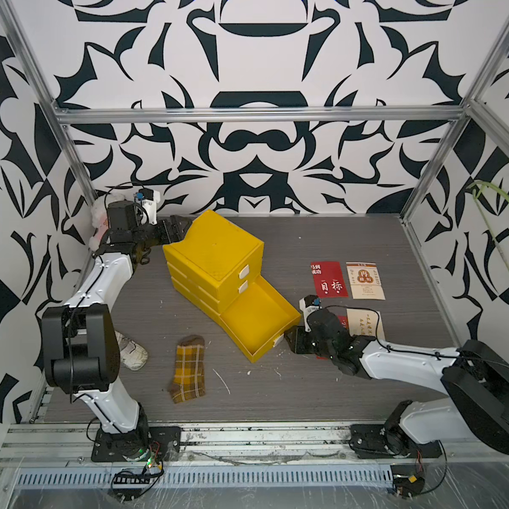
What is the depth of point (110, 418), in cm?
58.5
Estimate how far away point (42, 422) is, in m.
0.794
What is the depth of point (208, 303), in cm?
90.3
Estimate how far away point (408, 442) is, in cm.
65.2
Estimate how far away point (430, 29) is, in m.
1.088
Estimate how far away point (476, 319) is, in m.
0.915
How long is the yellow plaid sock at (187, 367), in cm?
16.9
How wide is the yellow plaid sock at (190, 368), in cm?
8.4
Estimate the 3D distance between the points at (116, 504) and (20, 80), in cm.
103.7
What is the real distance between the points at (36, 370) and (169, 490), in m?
0.497
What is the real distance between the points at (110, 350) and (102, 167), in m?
0.785
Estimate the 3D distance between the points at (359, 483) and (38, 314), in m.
0.910
